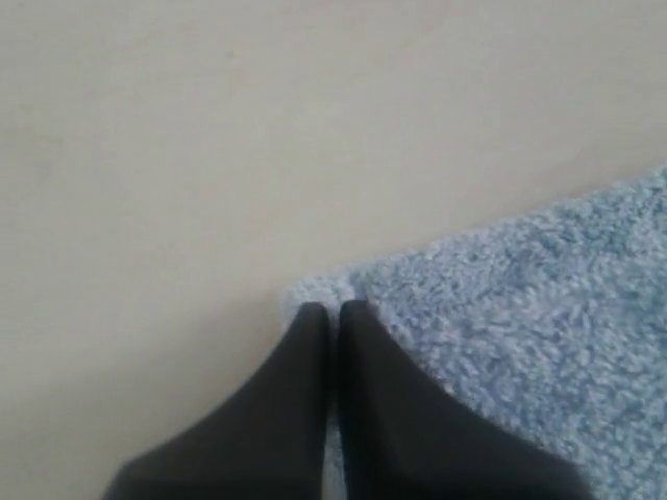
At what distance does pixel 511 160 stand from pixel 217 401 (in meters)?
0.104

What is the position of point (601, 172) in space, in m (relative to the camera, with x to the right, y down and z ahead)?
(0.073, -0.015, 0.139)

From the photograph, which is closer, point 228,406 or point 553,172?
point 228,406

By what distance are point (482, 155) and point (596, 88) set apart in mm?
38

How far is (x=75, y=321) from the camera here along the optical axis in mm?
149

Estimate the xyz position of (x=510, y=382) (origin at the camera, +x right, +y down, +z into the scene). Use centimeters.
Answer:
(4.4, 3.8, 12.6)

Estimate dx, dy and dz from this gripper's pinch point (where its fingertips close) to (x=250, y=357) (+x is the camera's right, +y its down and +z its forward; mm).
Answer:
(-23, 3, 19)

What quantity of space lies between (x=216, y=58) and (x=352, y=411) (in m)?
0.127

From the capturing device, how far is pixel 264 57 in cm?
16.9

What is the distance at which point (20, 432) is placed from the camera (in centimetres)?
14.1

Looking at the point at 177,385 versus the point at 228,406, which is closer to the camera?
the point at 228,406

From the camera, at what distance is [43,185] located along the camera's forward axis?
16.5cm

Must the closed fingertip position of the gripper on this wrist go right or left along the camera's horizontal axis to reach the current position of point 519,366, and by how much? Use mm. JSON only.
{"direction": "right", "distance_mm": 44}

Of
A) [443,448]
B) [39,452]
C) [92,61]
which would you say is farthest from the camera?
[92,61]

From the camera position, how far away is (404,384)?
7.9 centimetres

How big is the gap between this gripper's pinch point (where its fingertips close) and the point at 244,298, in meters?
0.038

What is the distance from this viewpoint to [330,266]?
0.469 ft

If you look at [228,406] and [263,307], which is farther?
[263,307]

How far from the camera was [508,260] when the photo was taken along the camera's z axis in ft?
0.440

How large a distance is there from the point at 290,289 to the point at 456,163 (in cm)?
5.9

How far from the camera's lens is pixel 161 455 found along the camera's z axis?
58mm

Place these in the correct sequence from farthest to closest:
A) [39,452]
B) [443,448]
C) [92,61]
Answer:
1. [92,61]
2. [39,452]
3. [443,448]

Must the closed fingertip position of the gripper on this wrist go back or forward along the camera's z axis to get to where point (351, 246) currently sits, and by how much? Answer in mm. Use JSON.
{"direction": "forward", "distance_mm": 24}

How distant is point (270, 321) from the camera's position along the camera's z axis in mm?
141

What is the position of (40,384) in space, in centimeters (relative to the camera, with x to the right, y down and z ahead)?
(-8.1, 4.4, 14.5)

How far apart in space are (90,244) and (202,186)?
38 millimetres

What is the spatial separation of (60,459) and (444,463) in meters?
0.123
